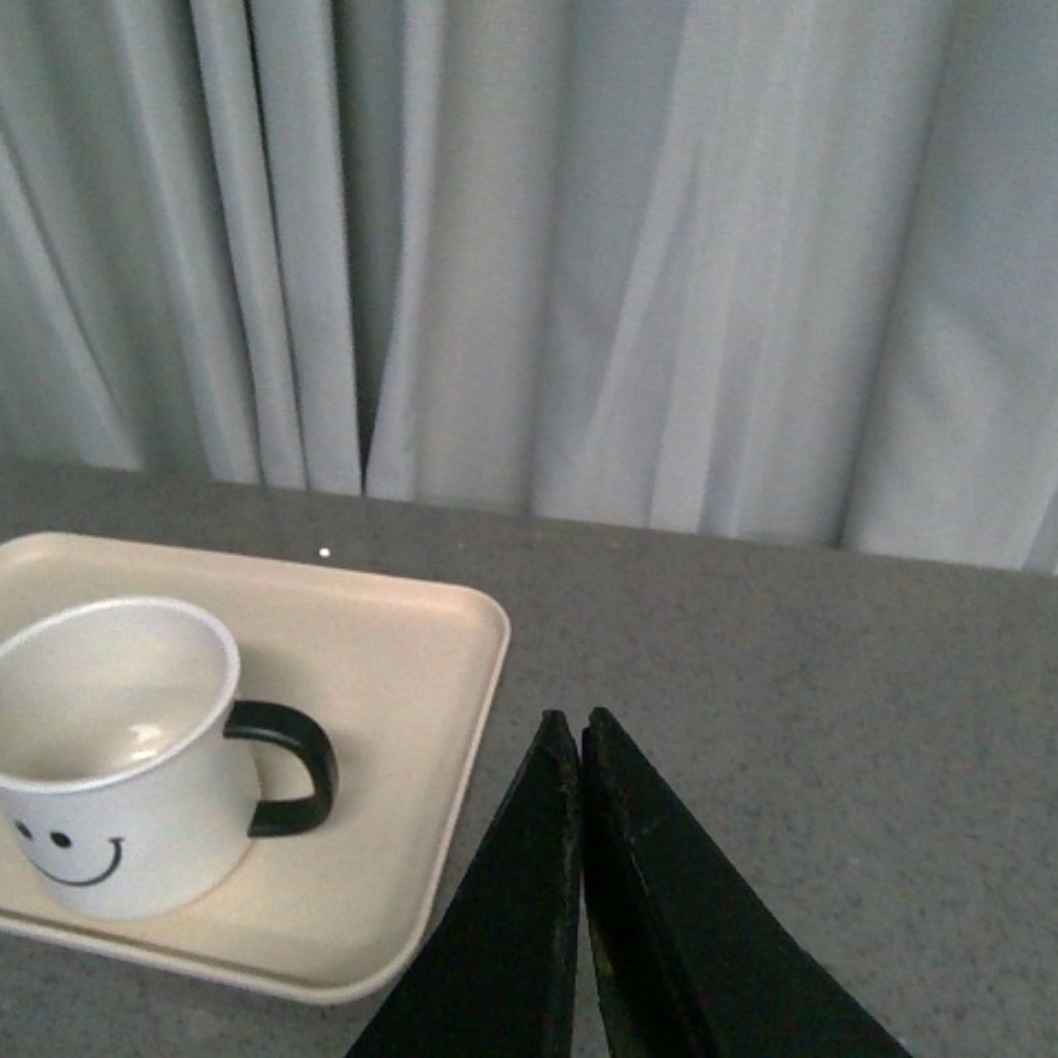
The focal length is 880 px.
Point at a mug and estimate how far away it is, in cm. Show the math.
Pixel: (102, 728)
Opposite edges: (55, 613), (228, 874)
Size in pixels = √((228 − 55)² + (874 − 613)²) = 313 px
True size ≈ 11.9 cm
Depth = focal length × true size ÷ size in pixels = 880 × 11.9 ÷ 313 = 33.5 cm
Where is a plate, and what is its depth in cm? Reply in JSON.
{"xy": [391, 660], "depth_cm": 44.8}
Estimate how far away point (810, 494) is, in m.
0.528
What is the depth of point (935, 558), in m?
0.505
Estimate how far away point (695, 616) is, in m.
0.477
